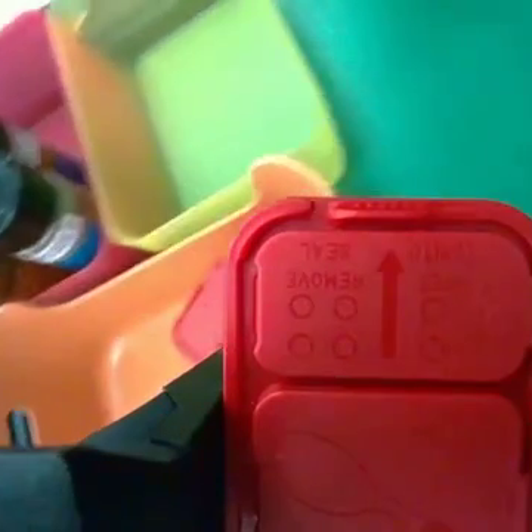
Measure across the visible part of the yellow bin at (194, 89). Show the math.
Real size ≈ 14.1 cm
Opposite edges: (78, 135), (307, 66)
Size in the image = sqrt((307 - 78)^2 + (135 - 66)^2) = 239 px
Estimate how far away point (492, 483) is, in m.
0.065
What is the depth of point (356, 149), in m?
0.280
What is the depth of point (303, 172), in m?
0.202
